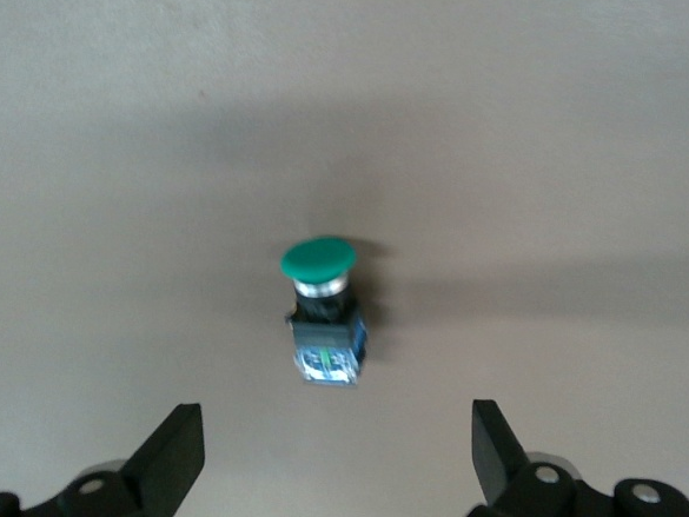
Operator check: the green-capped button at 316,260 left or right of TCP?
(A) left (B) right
A
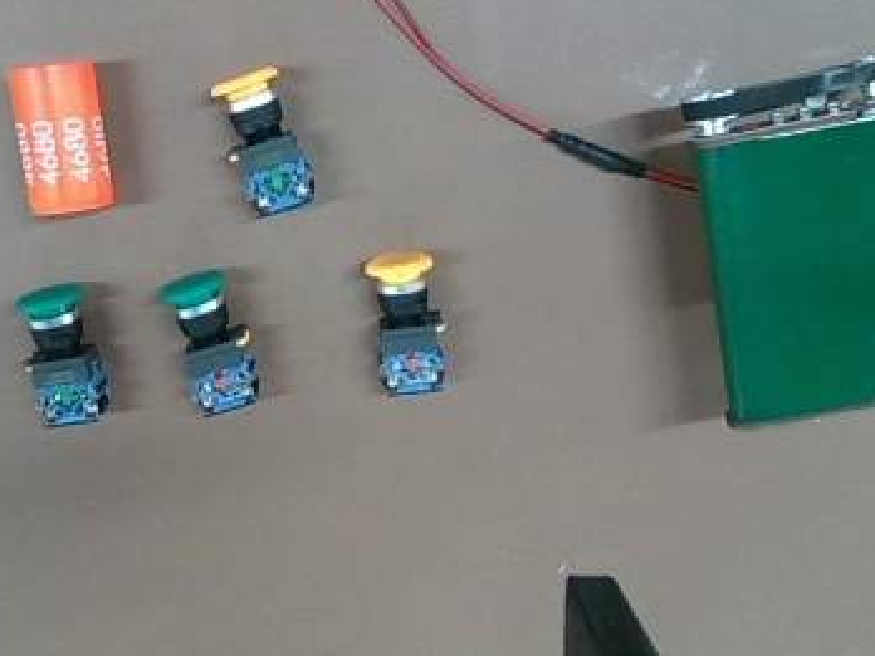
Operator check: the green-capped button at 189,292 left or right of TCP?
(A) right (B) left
B
